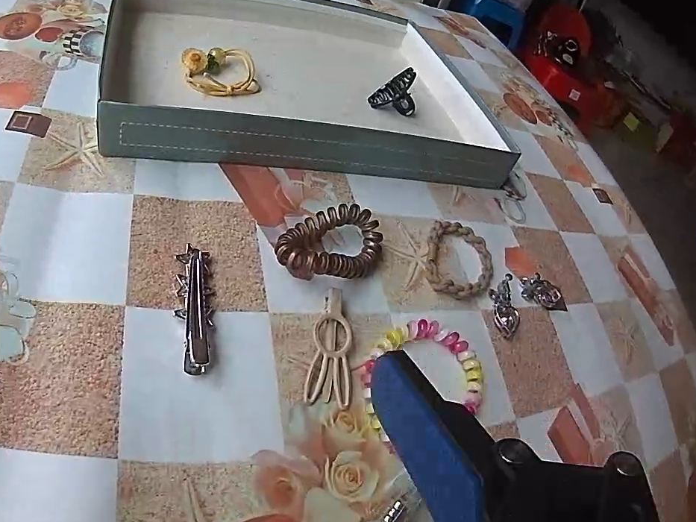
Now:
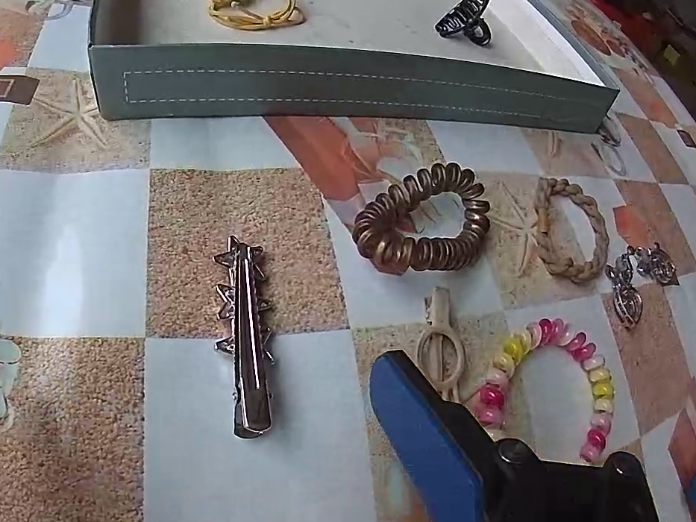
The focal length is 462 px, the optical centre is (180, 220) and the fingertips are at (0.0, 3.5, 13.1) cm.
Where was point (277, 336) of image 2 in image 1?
[216, 313]
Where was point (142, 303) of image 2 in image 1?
[124, 284]
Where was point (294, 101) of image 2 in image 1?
[242, 154]
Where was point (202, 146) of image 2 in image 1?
[172, 181]
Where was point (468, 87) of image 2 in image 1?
[381, 150]
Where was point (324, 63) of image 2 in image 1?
[268, 127]
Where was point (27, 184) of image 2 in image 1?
[43, 196]
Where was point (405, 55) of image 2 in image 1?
[328, 126]
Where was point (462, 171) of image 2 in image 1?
[361, 210]
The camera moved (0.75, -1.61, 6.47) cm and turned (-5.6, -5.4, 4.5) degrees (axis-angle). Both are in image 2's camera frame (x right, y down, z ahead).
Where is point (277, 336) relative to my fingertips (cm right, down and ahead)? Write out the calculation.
Same point in image 1: (216, 313)
Lens distortion: small
Corrected for the turn = (216, 313) rotated by (5.6, 5.4, -4.5) degrees = (265, 263)
Disparity in y = 263 − 336 = -73 px
Pixels from centre = 263 − 220 = 43 px
Depth = (focal length × move down − pixels from centre × move ahead) / disparity = (462 × (-1.61) − 43 × 6.47) / (-73) = (-743.82 − 278.21) / (-73) = -1022.03 / (-73) = 14.0 cm
Right of the camera ≈ 3.1 cm
Down from the camera ≈ 3.7 cm
Offset = (right, down, depth) − fingertips = (3.1, 3.7, 14.0) − (0.0, 3.5, 13.1) = (3.1, 0.2, 0.9) cm
Between the fingers? maybe
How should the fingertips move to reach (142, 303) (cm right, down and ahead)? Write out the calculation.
Same point in image 1: (124, 284)
Lens distortion: small
Corrected for the turn = (124, 284) rotated by (5.6, 5.4, -4.5) degrees = (171, 241)
Disparity in y = 241 − 303 = -62 px
Pixels from centre = 241 − 220 = 21 px
Depth = (focal length × move down − pixels from centre × move ahead) / disparity = (462 × (-1.61) − 21 × 6.47) / (-62) = (-743.82 − 135.87) / (-62) = -879.69 / (-62) = 14.2 cm
Right of the camera = (x − centre x) × depth / focal length = (142 − 180) × 14.2 / 462 = -1.2 cm
Down from the camera = (y − centre y) × depth / focal length = (303 − 220) × 14.2 / 462 = 2.6 cm
Offset = (right, down, depth) − fingertips = (-1.2, 2.6, 14.2) − (0.0, 3.5, 13.1) = (-1.2, -0.9, 1.1) cm
Between the fingers? maybe
